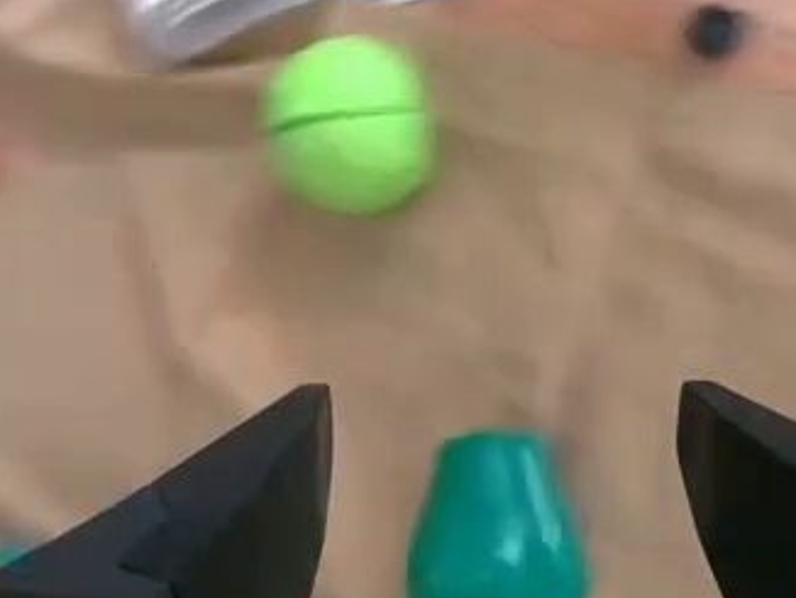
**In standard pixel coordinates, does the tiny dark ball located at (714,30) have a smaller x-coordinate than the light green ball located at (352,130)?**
no

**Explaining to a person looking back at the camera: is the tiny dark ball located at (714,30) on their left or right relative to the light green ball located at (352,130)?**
left

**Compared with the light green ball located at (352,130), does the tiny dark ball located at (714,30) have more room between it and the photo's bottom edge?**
yes

